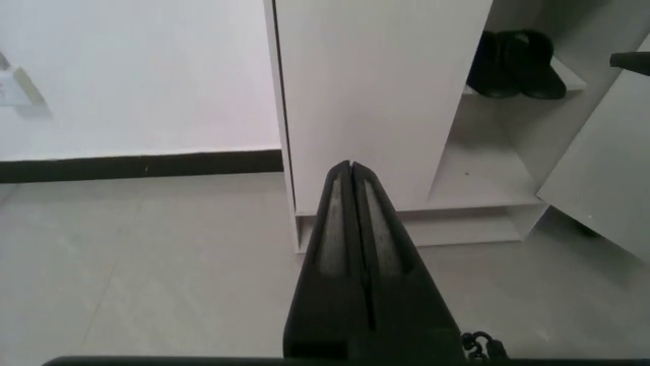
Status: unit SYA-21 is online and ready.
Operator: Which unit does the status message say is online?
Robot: The unit online is SYA-21.
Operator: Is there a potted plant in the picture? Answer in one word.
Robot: No
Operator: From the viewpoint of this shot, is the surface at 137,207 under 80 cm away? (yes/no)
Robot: Yes.
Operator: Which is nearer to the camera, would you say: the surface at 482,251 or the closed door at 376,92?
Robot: The closed door at 376,92.
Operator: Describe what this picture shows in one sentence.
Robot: A black gripper points toward a white cabinet with one door open, showing dark footwear on a shelf, in a room with a pale tiled floor and a white wall.
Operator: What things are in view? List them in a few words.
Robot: Gripper, white cabinet, dark footwear, wall, baseboard, floor
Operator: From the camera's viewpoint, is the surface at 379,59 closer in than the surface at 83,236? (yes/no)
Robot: Yes.
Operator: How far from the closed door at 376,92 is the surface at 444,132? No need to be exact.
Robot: ~11 cm.
